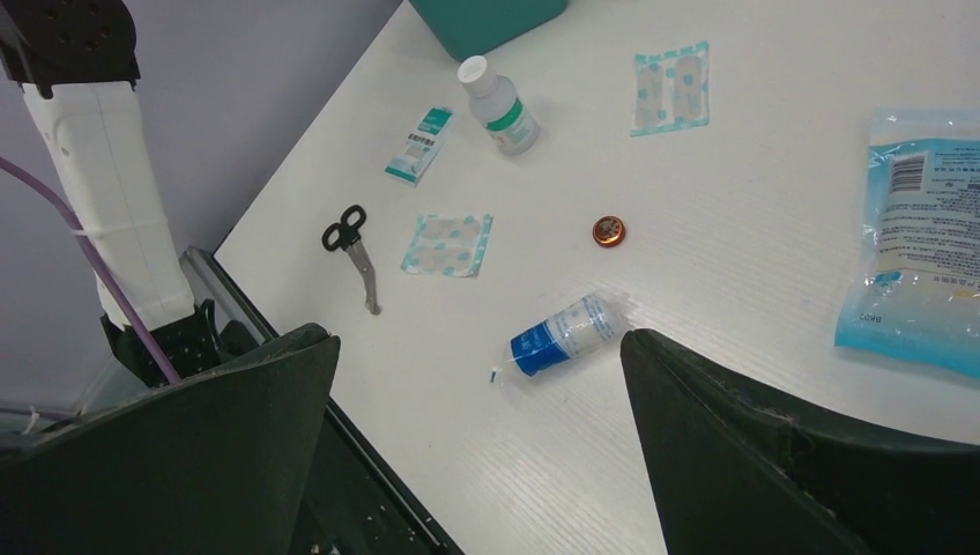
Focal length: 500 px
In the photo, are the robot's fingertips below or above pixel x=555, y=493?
above

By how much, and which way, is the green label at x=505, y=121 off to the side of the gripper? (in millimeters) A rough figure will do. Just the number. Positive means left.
-19

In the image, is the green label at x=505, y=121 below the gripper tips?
no

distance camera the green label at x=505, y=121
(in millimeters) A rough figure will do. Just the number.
450

